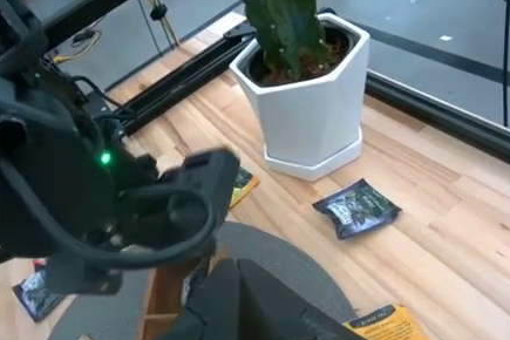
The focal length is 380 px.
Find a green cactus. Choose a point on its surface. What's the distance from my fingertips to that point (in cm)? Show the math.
Where the fingertips would meet: at (237, 275), depth ≈ 10.9 cm
Green cactus: at (283, 20), depth ≈ 35.7 cm
Forward = object depth − fingertip depth = 35.7 − 10.9 = 24.8 cm
Right of the fingertips ≈ 6.7 cm
Down from the fingertips ≈ -19.8 cm
Total distance = √(forward² + right² + down²) = √(24.8² + 6.7² + (-19.8)²) = 32.4 cm
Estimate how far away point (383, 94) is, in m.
0.493
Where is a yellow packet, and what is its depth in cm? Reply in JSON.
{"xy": [389, 327], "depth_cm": 32.8}
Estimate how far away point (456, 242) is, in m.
0.360
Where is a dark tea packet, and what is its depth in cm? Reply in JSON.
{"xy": [359, 209], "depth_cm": 40.9}
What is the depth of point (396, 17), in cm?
198.7
